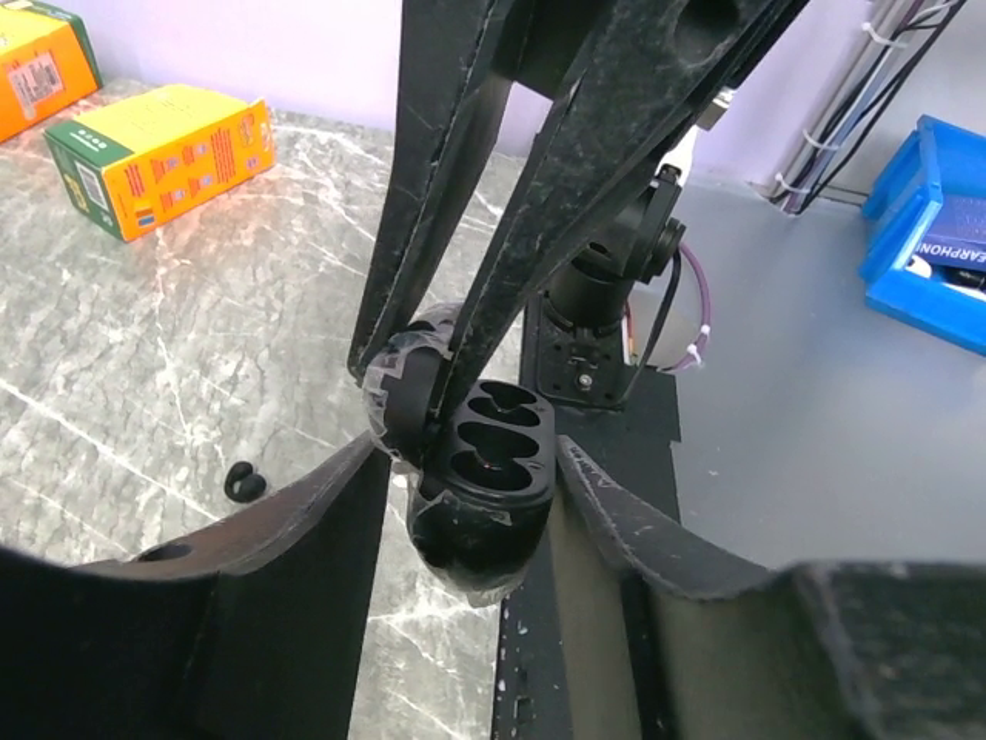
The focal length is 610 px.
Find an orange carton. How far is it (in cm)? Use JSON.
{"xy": [145, 158], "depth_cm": 45.9}
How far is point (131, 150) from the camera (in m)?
0.45
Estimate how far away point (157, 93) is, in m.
0.50
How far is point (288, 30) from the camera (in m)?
0.63
